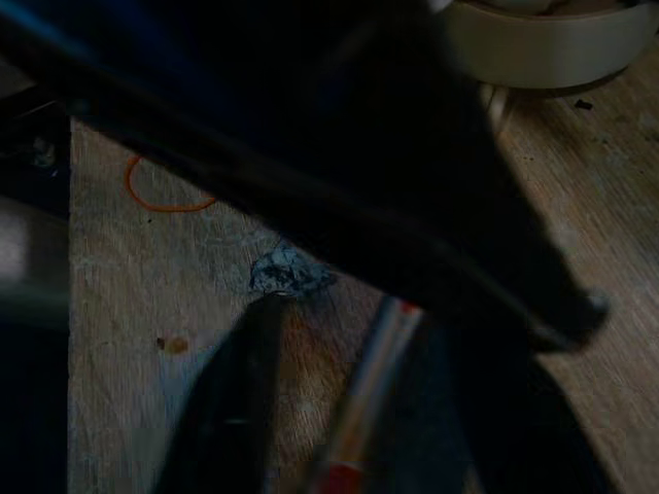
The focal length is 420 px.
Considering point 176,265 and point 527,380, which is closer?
point 527,380

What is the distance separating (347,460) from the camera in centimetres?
9.5

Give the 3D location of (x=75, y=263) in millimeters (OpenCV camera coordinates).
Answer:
(-76, 6, 126)

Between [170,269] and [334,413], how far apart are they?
2.46 inches

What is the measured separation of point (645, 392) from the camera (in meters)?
0.091

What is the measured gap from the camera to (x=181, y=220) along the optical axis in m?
0.128

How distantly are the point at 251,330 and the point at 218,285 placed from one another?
0.022 m

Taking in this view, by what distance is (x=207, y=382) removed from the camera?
0.084 m

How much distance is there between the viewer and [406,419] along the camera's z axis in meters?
0.098

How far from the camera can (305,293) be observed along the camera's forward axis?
110 mm

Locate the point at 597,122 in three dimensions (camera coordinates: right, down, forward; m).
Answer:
(0.088, -0.039, 0.135)

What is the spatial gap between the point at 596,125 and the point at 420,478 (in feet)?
0.398

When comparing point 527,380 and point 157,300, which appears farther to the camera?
point 157,300

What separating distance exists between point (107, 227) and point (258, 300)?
0.188 feet

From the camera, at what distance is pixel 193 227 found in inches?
4.99

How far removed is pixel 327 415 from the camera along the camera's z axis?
9.8cm

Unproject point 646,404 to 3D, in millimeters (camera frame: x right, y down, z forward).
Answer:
(68, 35, 89)

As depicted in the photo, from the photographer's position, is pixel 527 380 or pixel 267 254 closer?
pixel 527 380

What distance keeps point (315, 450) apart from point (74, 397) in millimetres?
64

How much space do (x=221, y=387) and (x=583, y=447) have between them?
0.064 metres

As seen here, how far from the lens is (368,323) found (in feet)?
0.352
